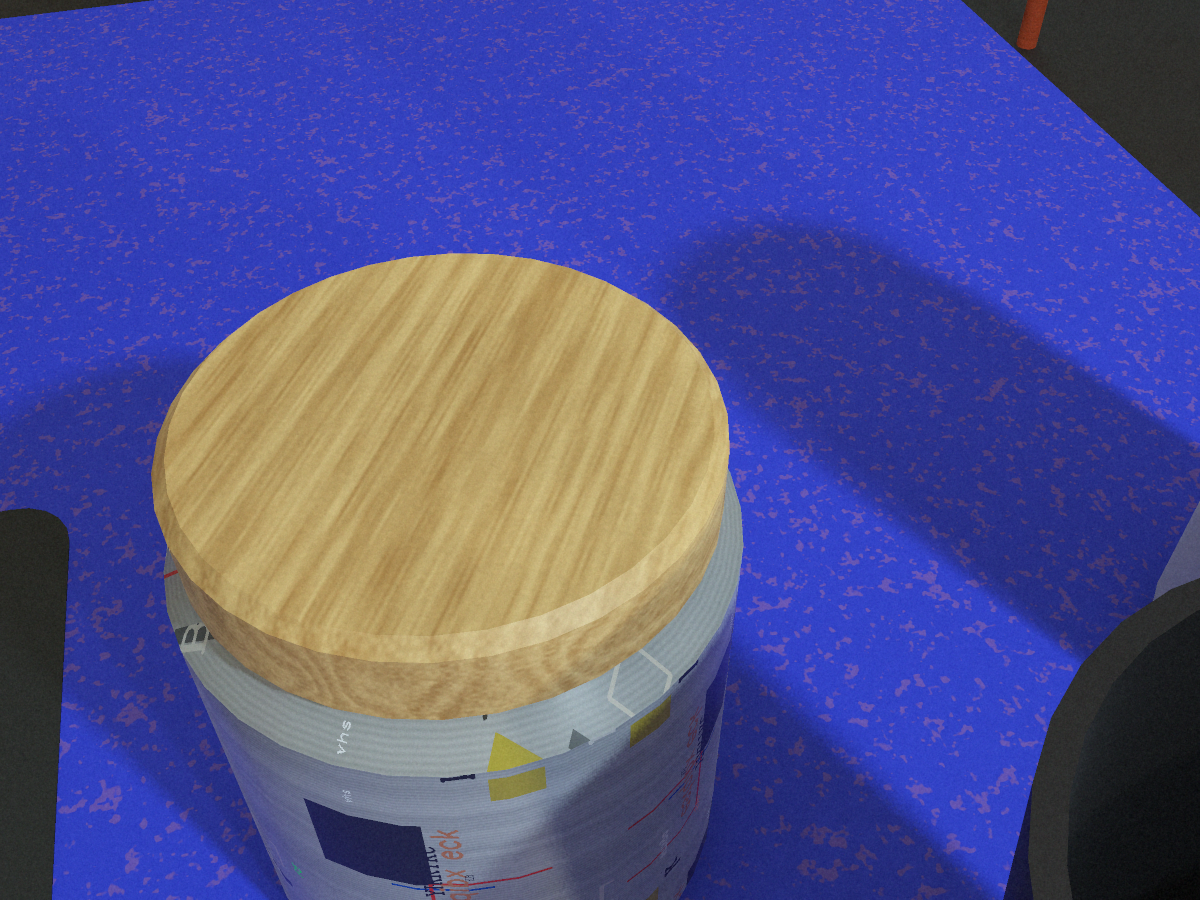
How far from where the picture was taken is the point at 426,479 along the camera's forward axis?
0.467 ft

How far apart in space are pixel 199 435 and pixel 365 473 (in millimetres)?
22

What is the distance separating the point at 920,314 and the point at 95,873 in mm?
229

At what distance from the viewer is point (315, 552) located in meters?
0.135

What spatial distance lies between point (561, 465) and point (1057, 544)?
156mm

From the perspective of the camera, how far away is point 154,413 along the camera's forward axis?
0.951 feet

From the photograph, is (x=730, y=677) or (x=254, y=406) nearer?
(x=254, y=406)

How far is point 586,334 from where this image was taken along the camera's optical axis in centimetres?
16.1

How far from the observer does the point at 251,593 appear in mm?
131

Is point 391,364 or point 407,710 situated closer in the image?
point 407,710

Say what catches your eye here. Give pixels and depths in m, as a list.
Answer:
- jar (459,581): 0.132 m

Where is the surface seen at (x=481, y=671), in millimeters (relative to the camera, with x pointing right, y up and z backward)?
(-13, -24, -129)

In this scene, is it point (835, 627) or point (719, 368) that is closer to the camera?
point (835, 627)

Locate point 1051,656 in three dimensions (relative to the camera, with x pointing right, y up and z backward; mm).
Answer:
(90, -41, -239)

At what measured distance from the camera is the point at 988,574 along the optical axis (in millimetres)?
254

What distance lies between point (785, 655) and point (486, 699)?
0.389 feet

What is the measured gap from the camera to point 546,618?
0.129 m

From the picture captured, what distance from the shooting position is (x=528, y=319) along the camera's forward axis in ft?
0.536
